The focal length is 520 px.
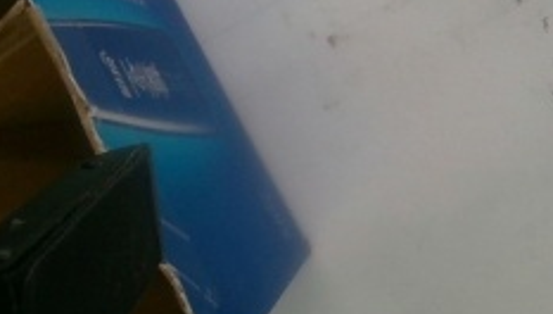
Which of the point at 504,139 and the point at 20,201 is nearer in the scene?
the point at 20,201

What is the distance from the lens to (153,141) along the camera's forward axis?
226mm

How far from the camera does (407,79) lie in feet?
1.052

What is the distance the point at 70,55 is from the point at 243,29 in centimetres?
16.2

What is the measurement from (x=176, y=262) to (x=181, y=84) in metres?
0.118

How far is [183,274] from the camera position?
0.198 m

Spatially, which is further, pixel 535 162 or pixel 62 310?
pixel 535 162

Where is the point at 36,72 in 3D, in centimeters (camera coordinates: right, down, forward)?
(-10.9, -3.9, 25.1)

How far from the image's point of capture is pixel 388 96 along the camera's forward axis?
1.065ft

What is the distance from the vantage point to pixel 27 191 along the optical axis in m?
0.289

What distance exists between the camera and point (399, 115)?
0.324 m

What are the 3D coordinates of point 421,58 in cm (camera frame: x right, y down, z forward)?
(9.2, -6.3, 31.7)

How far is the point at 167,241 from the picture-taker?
198 millimetres

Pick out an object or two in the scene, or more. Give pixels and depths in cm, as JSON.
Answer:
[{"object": "torn-open blue carton", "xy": [181, 141], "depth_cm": 25.2}]

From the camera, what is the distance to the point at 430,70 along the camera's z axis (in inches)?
12.45

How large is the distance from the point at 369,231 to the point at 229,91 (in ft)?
0.432

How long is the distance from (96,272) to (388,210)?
0.273 metres

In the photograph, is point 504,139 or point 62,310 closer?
point 62,310
